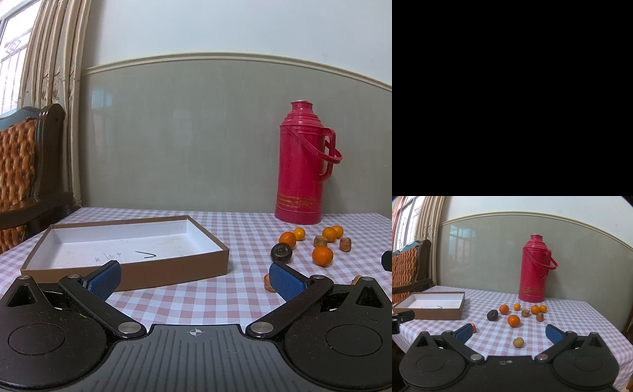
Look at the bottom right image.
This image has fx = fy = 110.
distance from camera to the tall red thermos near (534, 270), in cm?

54.5 centimetres

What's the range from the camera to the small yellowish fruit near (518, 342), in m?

0.263 metres

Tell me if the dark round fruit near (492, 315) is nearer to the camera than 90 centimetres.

Yes

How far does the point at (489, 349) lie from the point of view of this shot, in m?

0.255 metres

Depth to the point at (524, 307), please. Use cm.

52.7 centimetres

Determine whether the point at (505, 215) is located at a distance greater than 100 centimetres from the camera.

No

